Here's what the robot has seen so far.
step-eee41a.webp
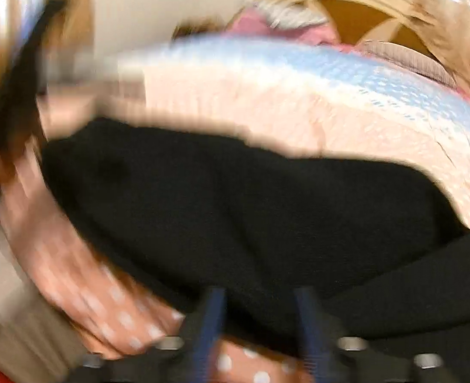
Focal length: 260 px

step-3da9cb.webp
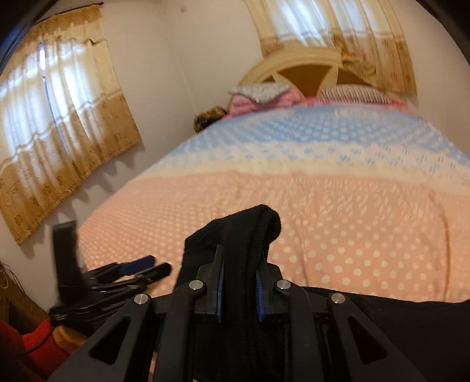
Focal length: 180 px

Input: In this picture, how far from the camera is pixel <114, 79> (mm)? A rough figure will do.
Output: About 1067 millimetres from the camera.
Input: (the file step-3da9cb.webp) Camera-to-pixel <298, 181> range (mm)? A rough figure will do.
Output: Maybe 367 millimetres.
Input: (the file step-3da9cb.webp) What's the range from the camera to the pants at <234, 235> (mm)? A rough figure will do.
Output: Somewhere near 110 millimetres.
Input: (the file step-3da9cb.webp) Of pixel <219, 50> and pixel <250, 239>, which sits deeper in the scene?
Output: It would be pixel <219, 50>.
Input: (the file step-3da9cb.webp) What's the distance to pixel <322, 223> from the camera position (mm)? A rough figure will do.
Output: Maybe 241 millimetres.
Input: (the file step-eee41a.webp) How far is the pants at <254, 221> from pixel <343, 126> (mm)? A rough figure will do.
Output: That's roughly 227 millimetres.
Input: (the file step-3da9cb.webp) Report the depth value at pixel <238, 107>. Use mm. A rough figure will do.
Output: Roughly 1334 millimetres.
